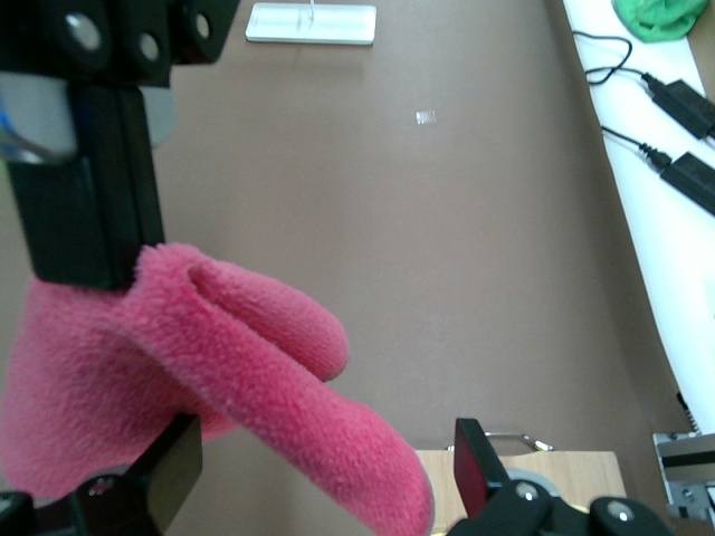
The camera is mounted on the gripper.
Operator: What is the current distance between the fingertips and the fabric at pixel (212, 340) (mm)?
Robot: 75
